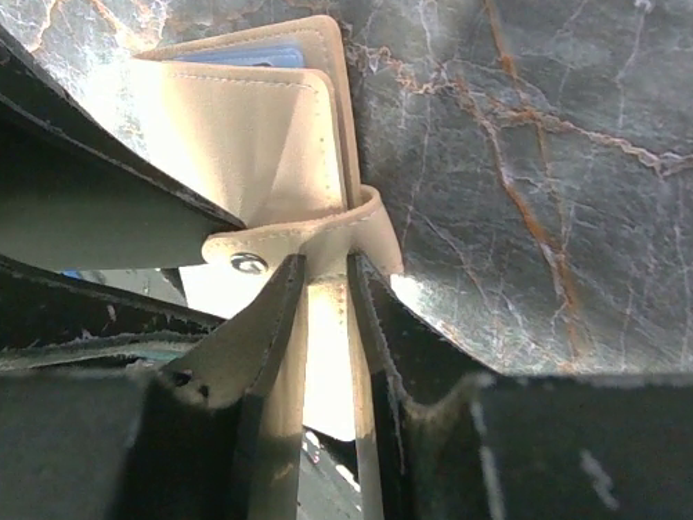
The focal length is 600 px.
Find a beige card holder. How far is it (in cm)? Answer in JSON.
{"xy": [248, 129], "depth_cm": 15.2}
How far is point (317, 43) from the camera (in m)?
0.141
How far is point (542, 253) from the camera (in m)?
0.122
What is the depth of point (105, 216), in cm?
13.3
